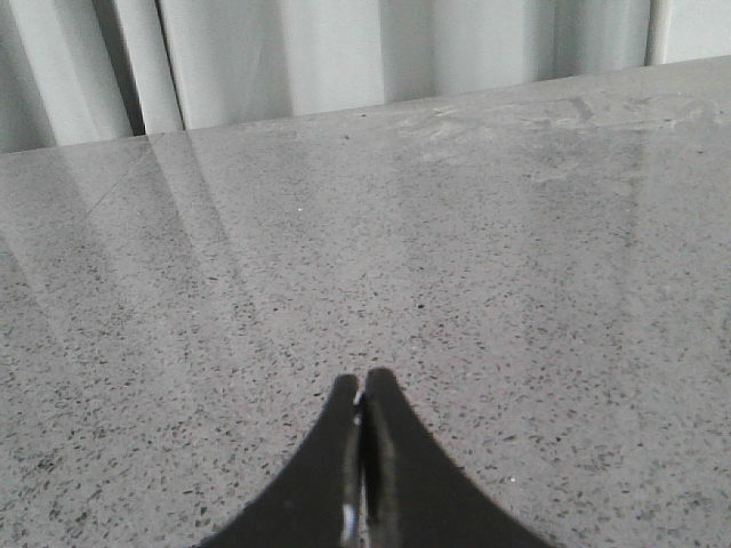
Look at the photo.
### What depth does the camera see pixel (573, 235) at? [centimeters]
31.9cm

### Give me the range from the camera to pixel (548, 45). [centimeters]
63.0cm

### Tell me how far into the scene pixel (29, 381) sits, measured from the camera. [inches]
10.3in

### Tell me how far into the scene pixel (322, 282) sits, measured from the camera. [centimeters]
30.8cm

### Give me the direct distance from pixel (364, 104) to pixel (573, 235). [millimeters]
380mm

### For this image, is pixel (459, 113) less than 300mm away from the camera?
No

